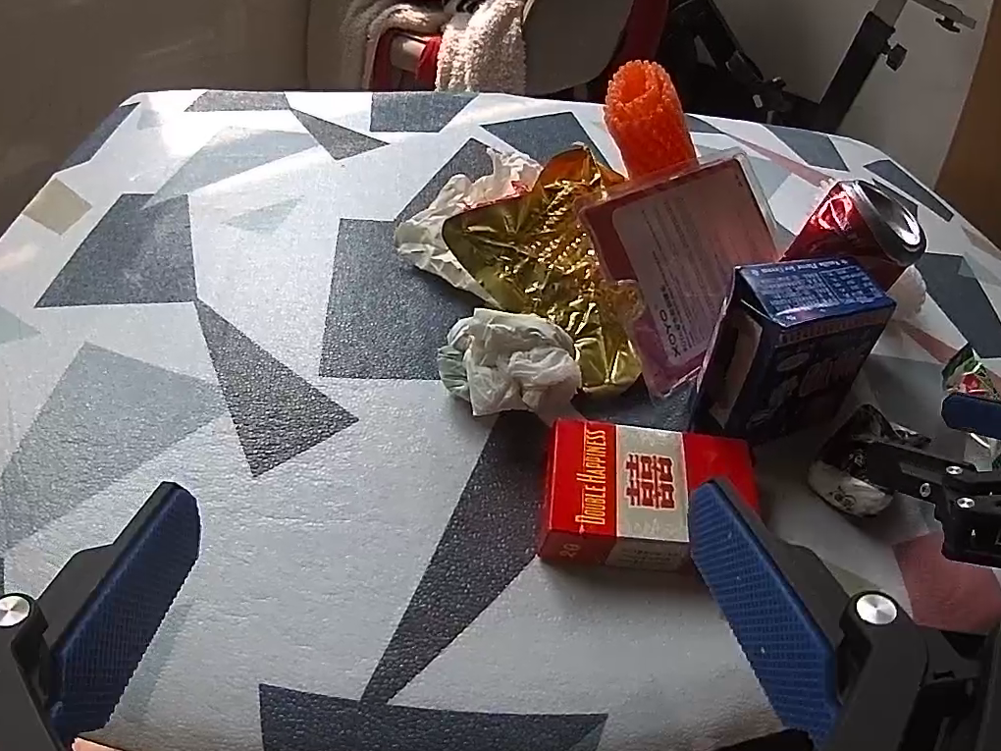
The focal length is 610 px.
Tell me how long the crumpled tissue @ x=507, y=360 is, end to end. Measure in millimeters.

64

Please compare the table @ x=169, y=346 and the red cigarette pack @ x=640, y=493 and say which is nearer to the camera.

red cigarette pack

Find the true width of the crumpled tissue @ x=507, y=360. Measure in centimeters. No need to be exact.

4

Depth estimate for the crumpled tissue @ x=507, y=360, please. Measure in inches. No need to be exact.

10

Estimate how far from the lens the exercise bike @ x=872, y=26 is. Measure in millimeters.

831

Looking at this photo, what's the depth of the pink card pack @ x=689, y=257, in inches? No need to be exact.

12

